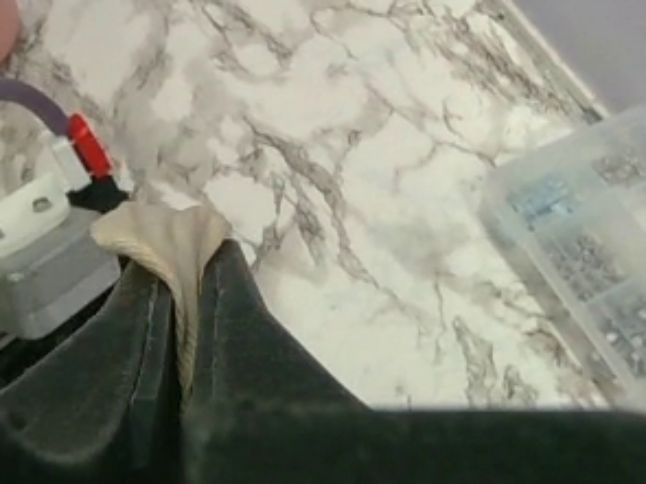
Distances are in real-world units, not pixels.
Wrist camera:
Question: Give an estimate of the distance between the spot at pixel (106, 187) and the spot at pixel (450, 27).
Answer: 17.7 in.

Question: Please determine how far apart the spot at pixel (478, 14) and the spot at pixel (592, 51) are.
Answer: 3.7 in.

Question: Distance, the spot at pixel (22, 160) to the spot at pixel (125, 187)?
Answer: 3.1 in.

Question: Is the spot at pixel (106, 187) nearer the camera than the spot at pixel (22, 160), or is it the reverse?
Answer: The spot at pixel (106, 187).

